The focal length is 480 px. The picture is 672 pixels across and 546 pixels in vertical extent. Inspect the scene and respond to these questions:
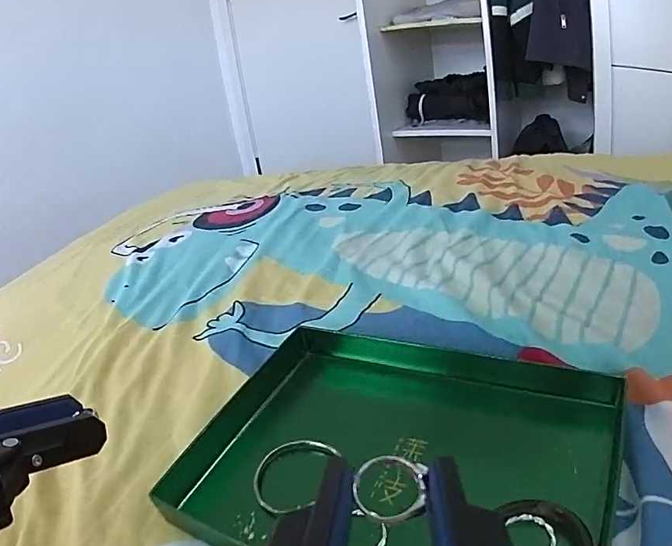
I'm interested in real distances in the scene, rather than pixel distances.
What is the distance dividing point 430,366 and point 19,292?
90.5cm

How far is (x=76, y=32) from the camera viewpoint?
1687 mm

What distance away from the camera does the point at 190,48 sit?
224.4 centimetres

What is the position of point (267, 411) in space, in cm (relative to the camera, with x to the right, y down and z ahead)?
(-6.2, 12.0, 40.7)

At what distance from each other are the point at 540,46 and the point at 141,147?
1747 millimetres

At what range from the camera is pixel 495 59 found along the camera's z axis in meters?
1.33

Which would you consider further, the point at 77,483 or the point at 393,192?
the point at 393,192

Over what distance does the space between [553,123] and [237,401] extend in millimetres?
1484

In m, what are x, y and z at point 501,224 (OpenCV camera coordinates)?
(0.238, -0.075, 0.671)

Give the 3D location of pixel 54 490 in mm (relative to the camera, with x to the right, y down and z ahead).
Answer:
(-271, 188, 359)

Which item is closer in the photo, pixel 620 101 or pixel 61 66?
pixel 620 101

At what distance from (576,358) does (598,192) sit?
1.652 feet

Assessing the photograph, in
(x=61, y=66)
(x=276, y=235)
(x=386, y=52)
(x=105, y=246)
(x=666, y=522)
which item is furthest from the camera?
(x=61, y=66)

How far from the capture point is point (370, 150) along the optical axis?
2.25 m

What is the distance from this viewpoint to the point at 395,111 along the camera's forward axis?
5.343 ft

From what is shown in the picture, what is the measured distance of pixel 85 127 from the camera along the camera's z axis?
183.0 centimetres

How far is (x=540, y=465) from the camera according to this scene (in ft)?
0.97

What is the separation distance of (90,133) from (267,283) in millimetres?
1705

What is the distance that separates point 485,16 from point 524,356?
50.21 inches

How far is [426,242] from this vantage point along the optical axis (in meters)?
0.65

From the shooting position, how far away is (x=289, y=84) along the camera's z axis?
230.4 centimetres

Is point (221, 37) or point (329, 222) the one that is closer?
point (329, 222)

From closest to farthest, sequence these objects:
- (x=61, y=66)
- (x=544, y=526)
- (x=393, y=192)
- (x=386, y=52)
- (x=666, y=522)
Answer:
(x=666, y=522) < (x=544, y=526) < (x=393, y=192) < (x=386, y=52) < (x=61, y=66)
